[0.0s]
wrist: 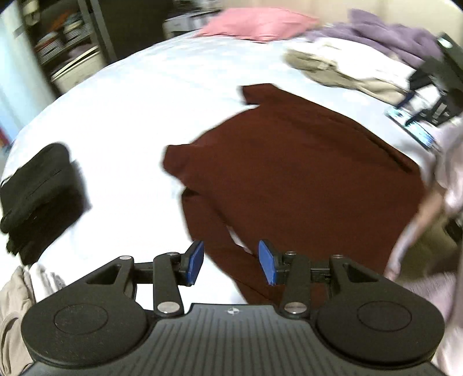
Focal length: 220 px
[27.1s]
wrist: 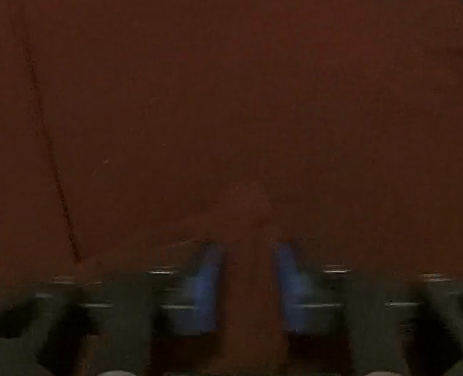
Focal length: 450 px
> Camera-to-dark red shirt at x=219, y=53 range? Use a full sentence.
The depth of the dark red shirt at x=219, y=53 is 218 mm.
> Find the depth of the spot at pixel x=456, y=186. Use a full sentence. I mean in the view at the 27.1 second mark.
The camera sees the spot at pixel x=456, y=186 at a depth of 201 mm.
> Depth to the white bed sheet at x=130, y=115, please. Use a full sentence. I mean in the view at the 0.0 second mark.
The camera is separated from the white bed sheet at x=130, y=115 by 571 mm.
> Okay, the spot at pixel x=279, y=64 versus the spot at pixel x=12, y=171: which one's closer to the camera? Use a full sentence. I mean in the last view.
Comparing the spot at pixel x=279, y=64 and the spot at pixel x=12, y=171, the smaller distance from the camera belongs to the spot at pixel x=12, y=171.
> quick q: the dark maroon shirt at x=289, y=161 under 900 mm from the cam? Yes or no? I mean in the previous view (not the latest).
yes
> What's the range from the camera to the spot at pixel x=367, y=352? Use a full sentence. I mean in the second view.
In camera coordinates, the spot at pixel x=367, y=352 has a depth of 70 mm.
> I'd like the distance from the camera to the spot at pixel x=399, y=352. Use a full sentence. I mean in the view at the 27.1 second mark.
The spot at pixel x=399, y=352 appears at a camera distance of 70 mm.
